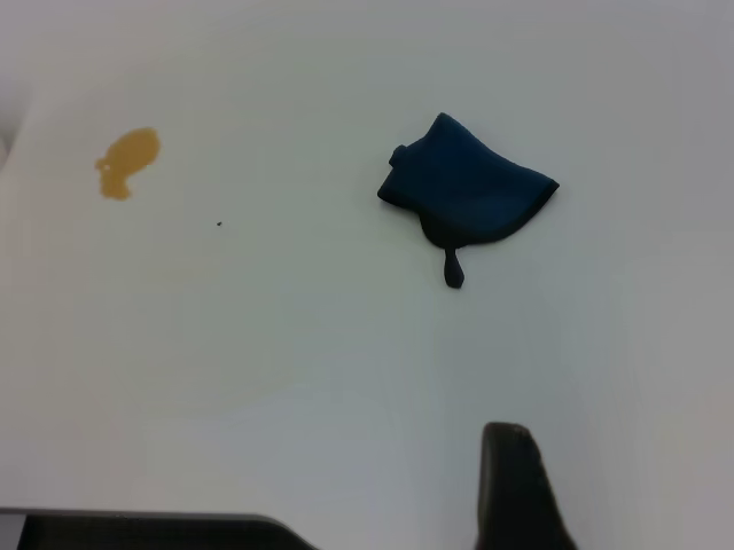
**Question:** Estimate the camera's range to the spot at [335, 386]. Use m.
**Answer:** 0.512 m

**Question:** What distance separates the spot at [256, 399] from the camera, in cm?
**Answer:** 51.2 cm

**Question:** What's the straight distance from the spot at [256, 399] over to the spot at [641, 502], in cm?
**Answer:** 27.0 cm

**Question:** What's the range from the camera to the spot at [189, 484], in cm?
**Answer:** 48.2 cm

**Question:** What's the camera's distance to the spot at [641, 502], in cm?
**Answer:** 45.6 cm

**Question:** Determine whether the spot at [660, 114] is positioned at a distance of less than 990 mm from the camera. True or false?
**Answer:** true

